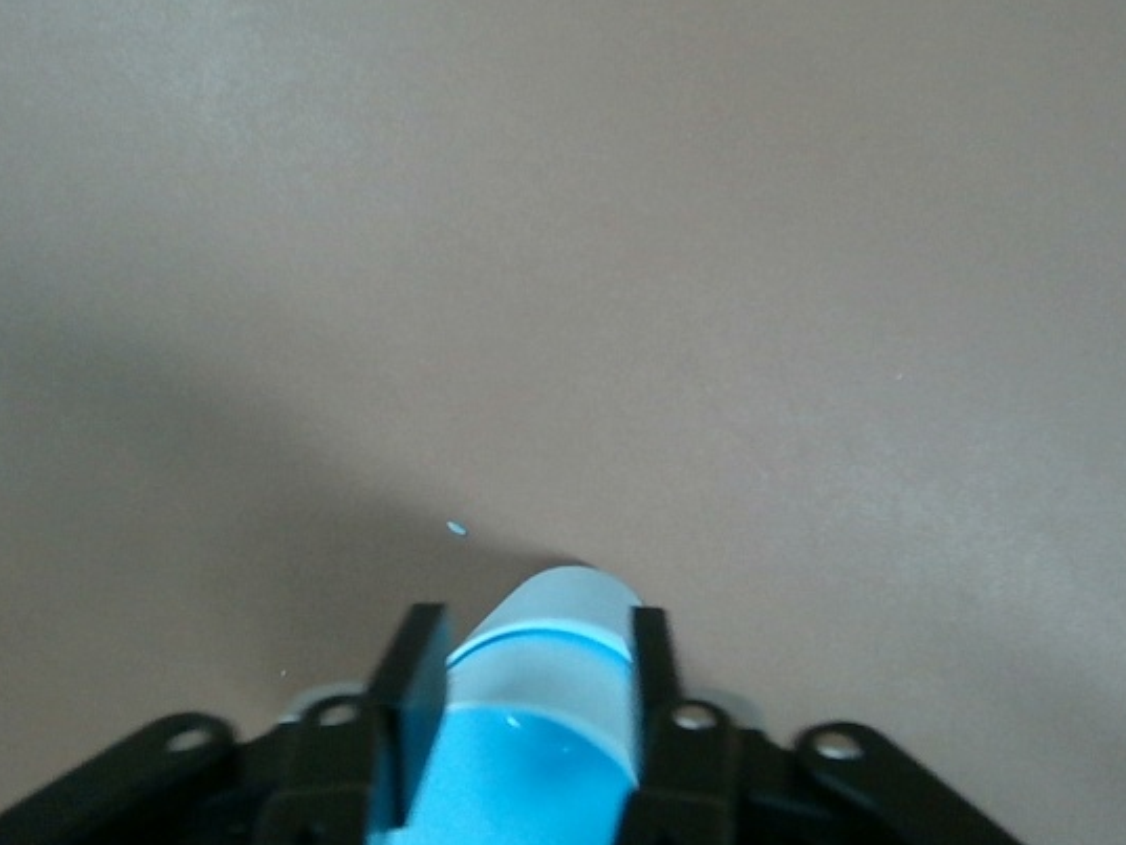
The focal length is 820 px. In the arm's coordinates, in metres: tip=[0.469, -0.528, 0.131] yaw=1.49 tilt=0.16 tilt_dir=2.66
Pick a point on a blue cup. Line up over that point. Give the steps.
Blue cup: at (539, 699)
Going straight down, the gripper lands at: (536, 681)
Error right in the image ≈ 0.001 m
Error up in the image ≈ 0.001 m
Image right, in the arm's axes = (cos(yaw), sin(yaw)) = (cos(1.49), sin(1.49)) = (0.081, 0.997)
Image up, in the arm's axes = (-sin(yaw), cos(yaw)) = (-0.997, 0.081)
Move = error right · image right + error up · image up = 0.001 · (0.081, 0.997) + 0.001 · (-0.997, 0.081) = (-0.001, 0.001) m
Goal = tip + move = (0.469, -0.528) + (-0.001, 0.001) = (0.468, -0.527) m
Distance to move = √((-0.001)² + 0.001²) = 0.001 m
Lined up before moving (within 0.02 m)? 0.001 < 0.02, so yes
